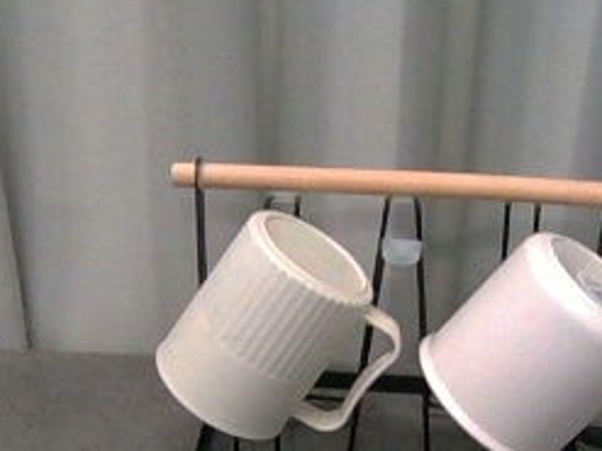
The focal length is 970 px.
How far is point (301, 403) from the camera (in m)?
0.52
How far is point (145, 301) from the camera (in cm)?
68.6
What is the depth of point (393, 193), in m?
0.53
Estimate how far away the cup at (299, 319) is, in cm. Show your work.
Actual size: about 11.5 cm
Edges: (220, 430), (348, 252)
Apparent size = sqrt((348 - 220)^2 + (430 - 252)^2) = 219 px
Depth = focal length * actual size / apparent size = 970 * 11.5 / 219 = 50.9 cm
